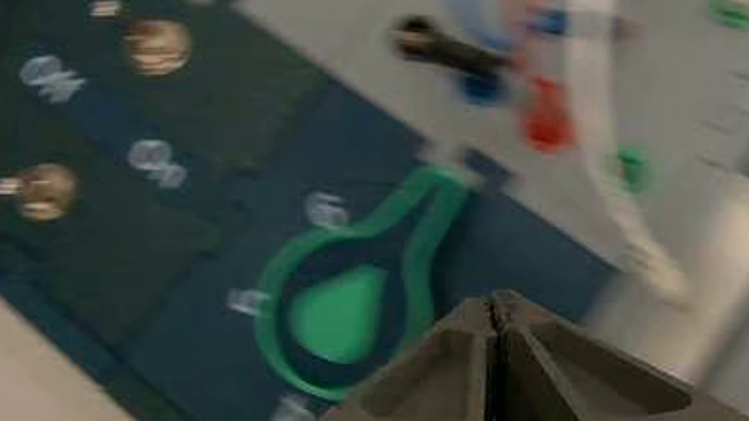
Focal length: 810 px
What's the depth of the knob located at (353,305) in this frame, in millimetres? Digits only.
200
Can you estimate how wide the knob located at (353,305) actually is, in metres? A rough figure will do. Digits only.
0.02
